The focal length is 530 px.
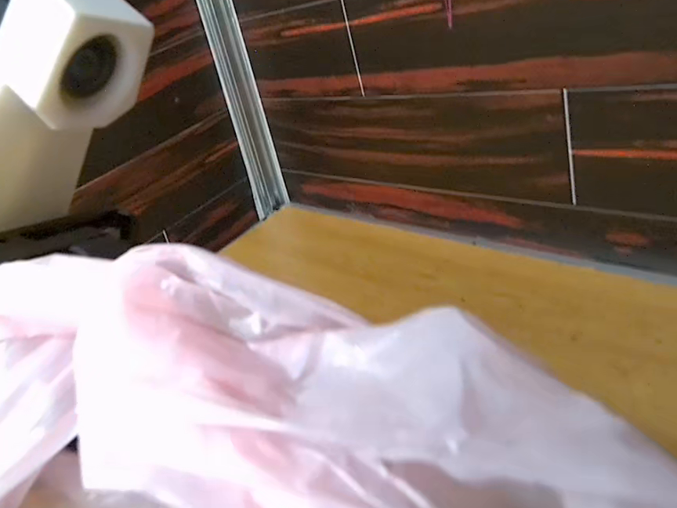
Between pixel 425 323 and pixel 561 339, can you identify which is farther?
pixel 561 339

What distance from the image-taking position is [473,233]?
0.645 metres

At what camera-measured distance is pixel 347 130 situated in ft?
2.269

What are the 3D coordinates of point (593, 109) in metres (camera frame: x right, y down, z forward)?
(0.210, -0.117, 0.488)

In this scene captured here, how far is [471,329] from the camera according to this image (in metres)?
0.101

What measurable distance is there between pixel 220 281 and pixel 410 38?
0.515 m

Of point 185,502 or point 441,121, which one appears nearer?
point 185,502

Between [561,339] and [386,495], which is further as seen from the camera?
[561,339]

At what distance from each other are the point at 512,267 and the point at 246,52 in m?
0.458

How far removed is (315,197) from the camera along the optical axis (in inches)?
32.08

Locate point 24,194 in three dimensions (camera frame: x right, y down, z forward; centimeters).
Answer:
(-9.8, -1.7, 14.9)

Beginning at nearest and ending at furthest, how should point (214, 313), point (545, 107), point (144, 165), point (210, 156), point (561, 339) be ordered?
point (214, 313), point (561, 339), point (545, 107), point (144, 165), point (210, 156)

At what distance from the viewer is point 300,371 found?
0.318 ft

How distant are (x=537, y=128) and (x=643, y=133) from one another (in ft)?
0.274

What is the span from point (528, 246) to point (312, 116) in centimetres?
31.3

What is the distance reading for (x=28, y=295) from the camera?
11.1cm

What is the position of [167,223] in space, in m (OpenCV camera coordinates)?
(-0.258, -0.044, 0.753)

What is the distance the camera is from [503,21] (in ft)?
1.614

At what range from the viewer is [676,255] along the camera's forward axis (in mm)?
514

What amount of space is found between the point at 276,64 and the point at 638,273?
1.566 ft

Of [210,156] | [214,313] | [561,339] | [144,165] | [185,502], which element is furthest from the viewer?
[210,156]

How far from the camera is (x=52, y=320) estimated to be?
11.1cm

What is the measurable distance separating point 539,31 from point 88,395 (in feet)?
1.601
